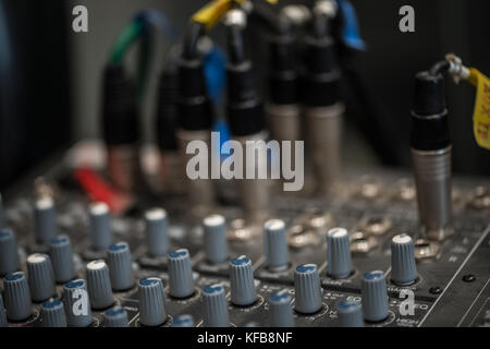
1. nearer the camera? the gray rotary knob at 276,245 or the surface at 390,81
gray rotary knob at 276,245
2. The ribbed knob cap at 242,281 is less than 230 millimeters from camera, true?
No.
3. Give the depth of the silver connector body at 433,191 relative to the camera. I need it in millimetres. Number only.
583
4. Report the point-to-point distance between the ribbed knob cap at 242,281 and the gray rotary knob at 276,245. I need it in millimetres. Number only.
35
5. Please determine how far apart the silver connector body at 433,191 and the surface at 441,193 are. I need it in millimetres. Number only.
3
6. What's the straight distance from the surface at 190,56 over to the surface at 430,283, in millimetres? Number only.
155
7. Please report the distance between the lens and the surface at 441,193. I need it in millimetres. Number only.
583
